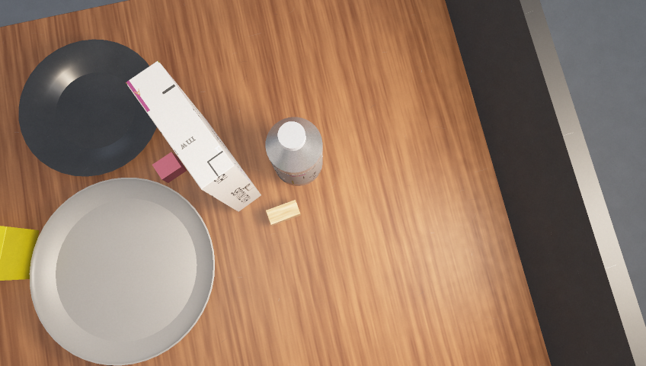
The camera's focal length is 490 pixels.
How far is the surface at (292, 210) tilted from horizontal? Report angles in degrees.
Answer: 1 deg
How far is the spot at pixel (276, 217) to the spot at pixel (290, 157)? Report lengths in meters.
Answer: 0.12 m
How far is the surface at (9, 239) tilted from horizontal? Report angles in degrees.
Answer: 90 deg
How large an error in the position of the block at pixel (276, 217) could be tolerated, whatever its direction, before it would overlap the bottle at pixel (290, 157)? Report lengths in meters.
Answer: 0.02 m
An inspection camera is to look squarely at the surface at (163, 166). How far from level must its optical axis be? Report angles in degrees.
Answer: 90 deg
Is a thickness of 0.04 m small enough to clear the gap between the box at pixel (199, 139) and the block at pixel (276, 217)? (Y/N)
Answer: N
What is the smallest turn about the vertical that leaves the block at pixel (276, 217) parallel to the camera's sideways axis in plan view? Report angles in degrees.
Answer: 20 deg
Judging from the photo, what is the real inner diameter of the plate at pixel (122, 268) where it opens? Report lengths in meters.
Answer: 0.23 m
